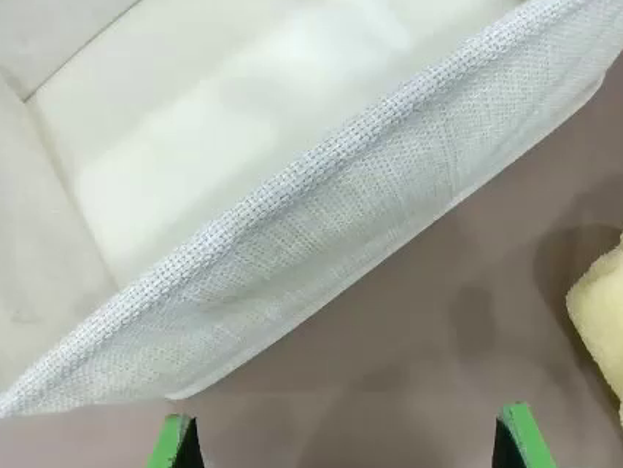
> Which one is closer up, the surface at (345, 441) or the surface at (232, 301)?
That's the surface at (232, 301).
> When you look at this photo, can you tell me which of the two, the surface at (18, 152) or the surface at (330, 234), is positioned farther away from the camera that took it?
The surface at (18, 152) is further.
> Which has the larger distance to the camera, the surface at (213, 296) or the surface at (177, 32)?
The surface at (177, 32) sits farther back.
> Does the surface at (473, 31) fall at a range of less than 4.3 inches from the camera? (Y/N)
N
